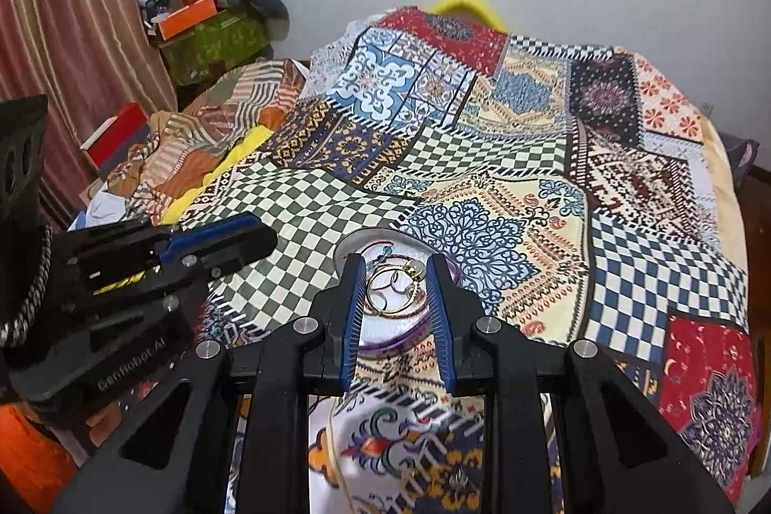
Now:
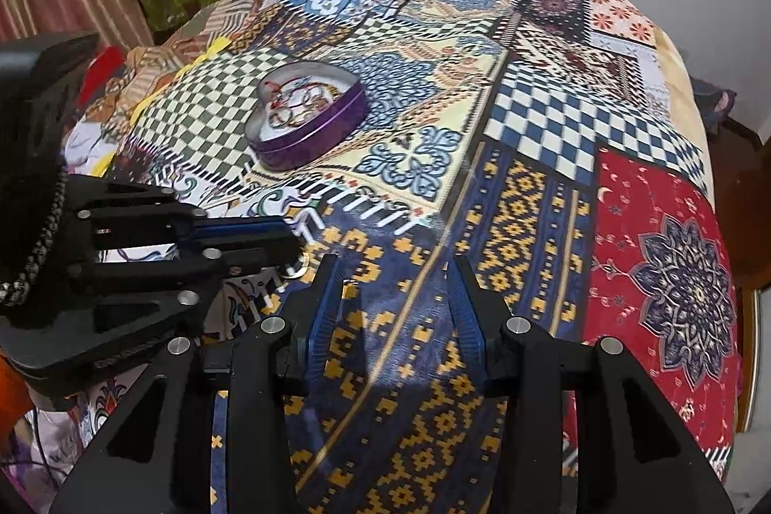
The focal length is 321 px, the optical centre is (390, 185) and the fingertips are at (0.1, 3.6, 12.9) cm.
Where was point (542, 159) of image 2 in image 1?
[626, 349]
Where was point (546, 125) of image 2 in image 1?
[632, 310]
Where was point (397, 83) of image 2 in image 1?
[487, 256]
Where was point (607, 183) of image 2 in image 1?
[673, 353]
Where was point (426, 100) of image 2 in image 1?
[522, 286]
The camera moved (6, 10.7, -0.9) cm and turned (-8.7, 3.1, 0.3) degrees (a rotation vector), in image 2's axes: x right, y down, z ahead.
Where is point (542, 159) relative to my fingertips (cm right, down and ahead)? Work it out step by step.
Same point in image 1: (626, 349)
Lens distortion: too large to triangulate
Estimated depth ≈ 19.3 cm
Right of the camera ≈ 9.9 cm
Down from the camera ≈ -1.7 cm
Offset = (right, down, depth) − fingertips = (9.9, -1.7, 19.3) − (0.1, 3.6, 12.9) = (9.8, -5.3, 6.4) cm
Between the fingers? no
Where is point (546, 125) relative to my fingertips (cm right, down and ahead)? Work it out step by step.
Same point in image 1: (632, 310)
Lens distortion: too large to triangulate
Estimated depth ≈ 20.6 cm
Right of the camera ≈ 11.1 cm
Down from the camera ≈ -4.3 cm
Offset = (right, down, depth) − fingertips = (11.1, -4.3, 20.6) − (0.1, 3.6, 12.9) = (11.0, -7.9, 7.7) cm
Between the fingers? no
